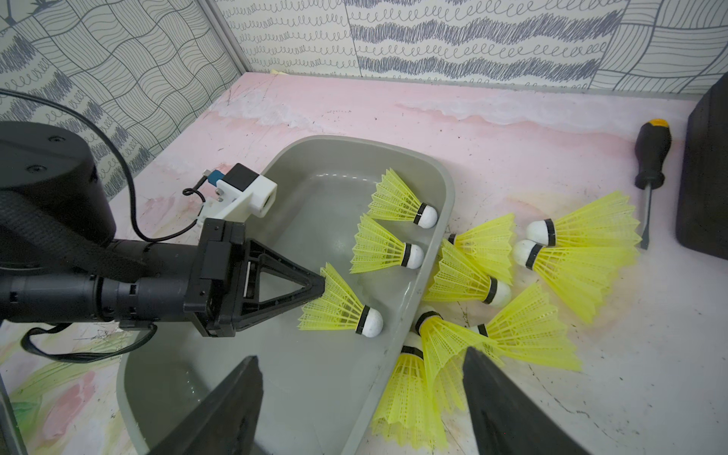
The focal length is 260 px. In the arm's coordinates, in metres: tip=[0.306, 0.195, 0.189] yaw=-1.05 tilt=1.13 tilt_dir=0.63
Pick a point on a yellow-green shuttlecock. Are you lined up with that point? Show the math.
Yellow-green shuttlecock: pixel (337, 311)
Going straight down, the gripper lands at: (397, 399)
Offset right in the picture ~ -0.053 m
Offset up in the picture ~ 0.067 m
Picture right, in the arm's axes = (cos(yaw), sin(yaw)) = (cos(-1.05), sin(-1.05)) = (0.498, -0.867)
Picture up, in the arm's axes = (-sin(yaw), cos(yaw)) = (0.867, 0.498)
Move = offset right * picture right + offset up * picture up = -0.053 * (0.498, -0.867) + 0.067 * (0.867, 0.498) = (0.032, 0.079) m
Target = tip + move = (0.306, 0.195) + (0.032, 0.079) = (0.338, 0.274) m
Length of the move = sqrt(0.032**2 + 0.079**2) = 0.085 m
Lined up (within 0.02 m)? 0.085 >= 0.02, so no
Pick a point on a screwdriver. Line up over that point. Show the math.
Screwdriver: pixel (653, 144)
Going straight down, the gripper lands at: (397, 399)
Offset right in the picture ~ 0.294 m
Offset up in the picture ~ 0.217 m
Picture right, in the arm's axes = (cos(yaw), sin(yaw)) = (cos(-1.05), sin(-1.05)) = (0.498, -0.867)
Picture up, in the arm's axes = (-sin(yaw), cos(yaw)) = (0.867, 0.498)
Move = offset right * picture right + offset up * picture up = 0.294 * (0.498, -0.867) + 0.217 * (0.867, 0.498) = (0.335, -0.147) m
Target = tip + move = (0.306, 0.195) + (0.335, -0.147) = (0.641, 0.048) m
Length of the move = sqrt(0.335**2 + (-0.147)**2) = 0.366 m
Lined up before moving (within 0.02 m)? 0.366 >= 0.02, so no
